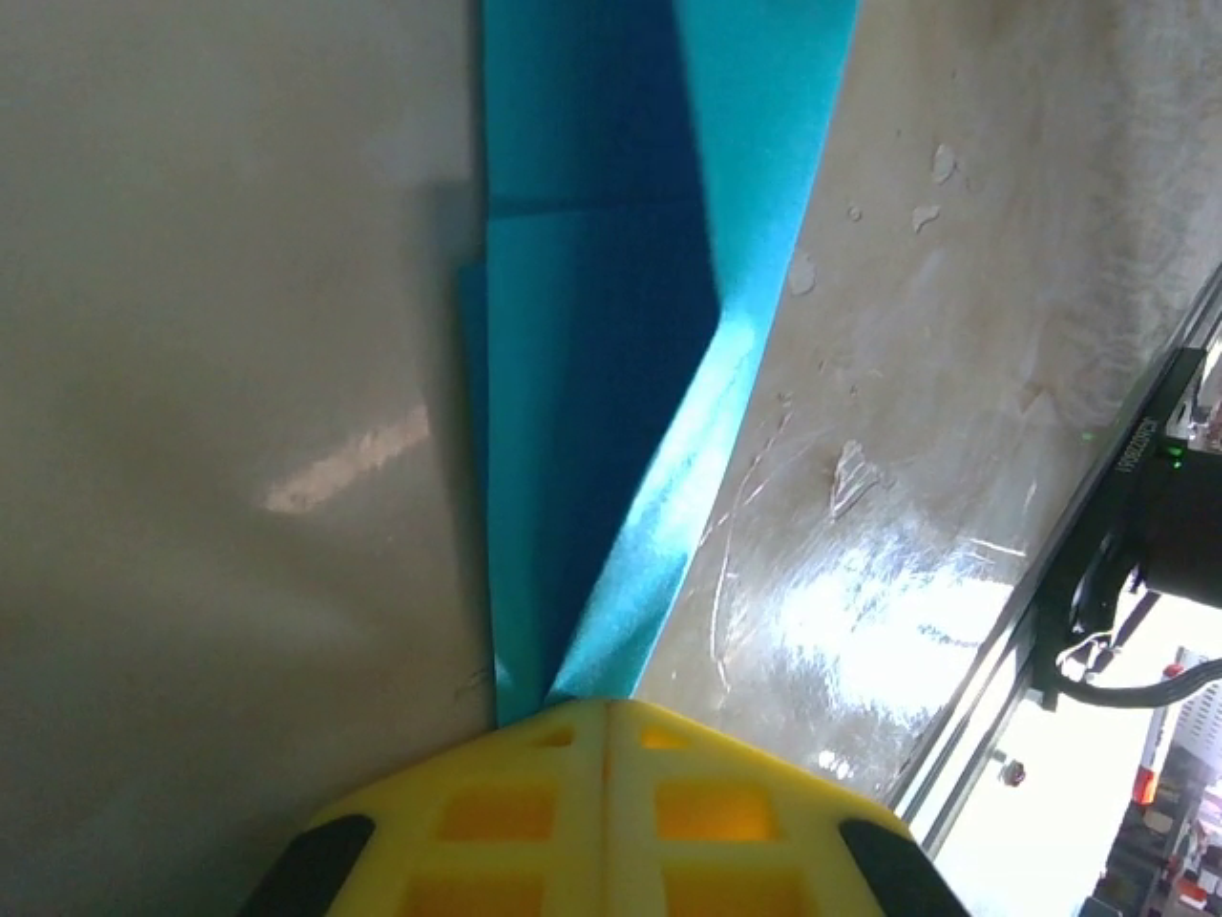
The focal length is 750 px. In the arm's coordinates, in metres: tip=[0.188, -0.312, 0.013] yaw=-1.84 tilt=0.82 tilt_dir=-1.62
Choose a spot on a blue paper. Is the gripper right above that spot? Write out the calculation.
Blue paper: pixel (659, 125)
Going straight down, the gripper lands at: (589, 730)
Error right in the picture: about 0.000 m
Error up in the picture: about 0.070 m
Picture right, in the arm's axes = (cos(yaw), sin(yaw)) = (cos(-1.84), sin(-1.84)) = (-0.266, -0.964)
Picture up, in the arm's axes = (-sin(yaw), cos(yaw)) = (0.964, -0.266)
Move = error right * picture right + error up * picture up = 0.000 * (-0.266, -0.964) + 0.070 * (0.964, -0.266) = (0.067, -0.019) m
Goal = tip + move = (0.188, -0.312) + (0.067, -0.019) = (0.255, -0.331) m
Distance to move = sqrt(0.067^2 + (-0.019)^2) = 0.070 m
Lined up (within 0.02 m)? 0.070 >= 0.02, so no
